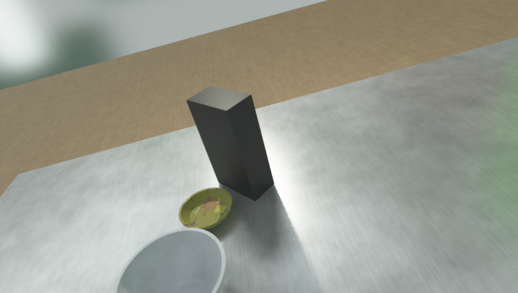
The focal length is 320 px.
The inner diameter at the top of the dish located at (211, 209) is 7 cm.
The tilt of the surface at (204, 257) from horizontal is 54°.
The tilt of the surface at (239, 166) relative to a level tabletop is 90°.
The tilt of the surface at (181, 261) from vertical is 38°.
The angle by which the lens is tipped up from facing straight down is 57°.
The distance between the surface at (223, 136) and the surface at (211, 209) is 12 cm.
